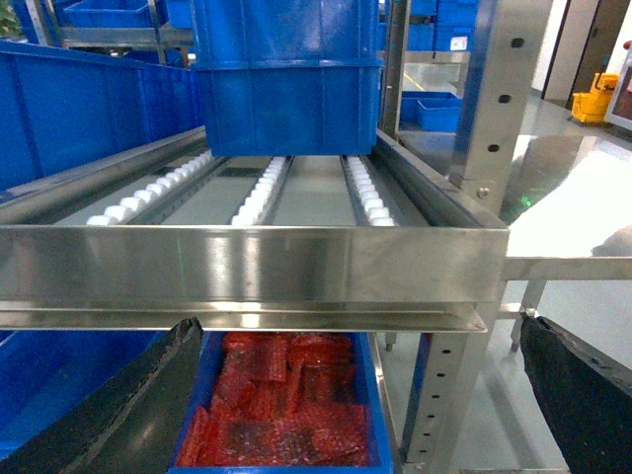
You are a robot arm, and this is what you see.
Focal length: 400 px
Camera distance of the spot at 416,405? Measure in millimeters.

Approximately 640 millimeters

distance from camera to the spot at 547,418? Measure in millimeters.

Approximately 92 millimeters

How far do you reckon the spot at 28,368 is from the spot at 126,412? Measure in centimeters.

Approximately 103.2 centimeters

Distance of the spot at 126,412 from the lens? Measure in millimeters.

Approximately 67 millimeters

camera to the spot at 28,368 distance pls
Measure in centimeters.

Approximately 86.3 centimeters

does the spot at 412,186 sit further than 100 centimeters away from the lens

No

